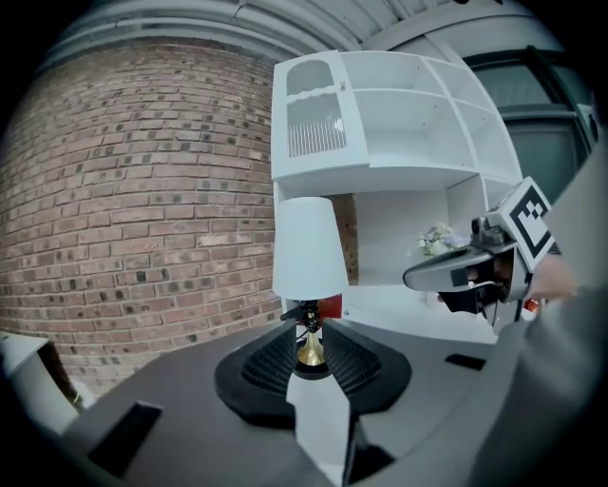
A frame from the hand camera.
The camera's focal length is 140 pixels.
1. Estimate depth: pixel column 277, row 179. (Unit: cm) Digits only.
42.2
2. Given pixel column 221, row 160 and pixel column 336, row 289, return the one farther from the camera.
pixel column 221, row 160
3. How much distance separates the camera from pixel column 415, row 280 in cm? Digits only.
14.9
